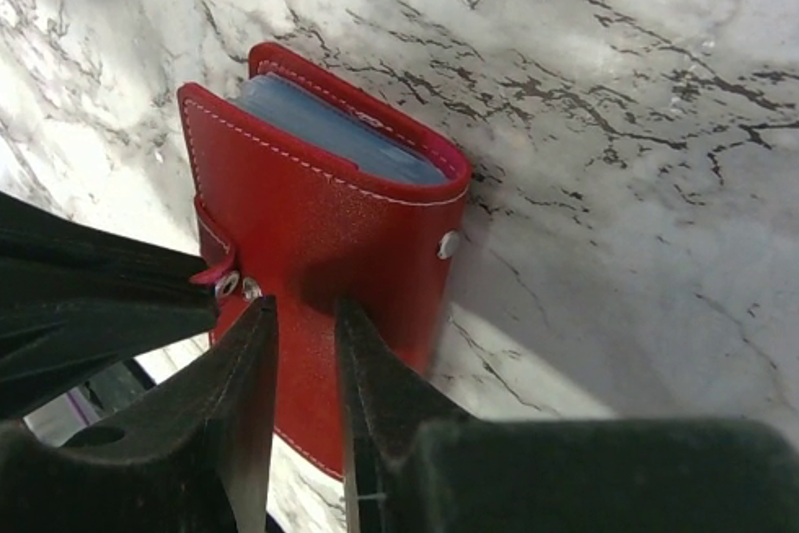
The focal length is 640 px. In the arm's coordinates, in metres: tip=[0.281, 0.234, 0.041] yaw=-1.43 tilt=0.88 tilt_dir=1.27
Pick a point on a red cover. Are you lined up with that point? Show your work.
Red cover: at (320, 230)
Where the gripper would land, going straight down: (320, 303)
Offset right in the image ~ 0.002 m
Offset up in the image ~ 0.021 m
Image right, in the arm's axes = (cos(yaw), sin(yaw)) = (cos(-1.43), sin(-1.43)) = (0.140, -0.990)
Image up, in the arm's axes = (-sin(yaw), cos(yaw)) = (0.990, 0.140)
Move = offset right * image right + offset up * image up = 0.002 * (0.140, -0.990) + 0.021 * (0.990, 0.140) = (0.021, 0.001) m
Goal = tip + move = (0.281, 0.234) + (0.021, 0.001) = (0.302, 0.235) m
Length of the move = sqrt(0.021**2 + 0.001**2) = 0.021 m
Lined up (within 0.02 m)? 0.021 >= 0.02, so no
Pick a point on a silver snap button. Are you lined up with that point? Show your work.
Silver snap button: at (450, 240)
Where the gripper would land, going straight down: (320, 303)
Offset right in the image ~ 0.025 m
Offset up in the image ~ 0.023 m
Image right, in the arm's axes = (cos(yaw), sin(yaw)) = (cos(-1.43), sin(-1.43)) = (0.140, -0.990)
Image up, in the arm's axes = (-sin(yaw), cos(yaw)) = (0.990, 0.140)
Move = offset right * image right + offset up * image up = 0.025 * (0.140, -0.990) + 0.023 * (0.990, 0.140) = (0.026, -0.022) m
Goal = tip + move = (0.281, 0.234) + (0.026, -0.022) = (0.307, 0.212) m
Length of the move = sqrt(0.026**2 + (-0.022)**2) = 0.034 m
Lined up (within 0.02 m)? 0.034 >= 0.02, so no
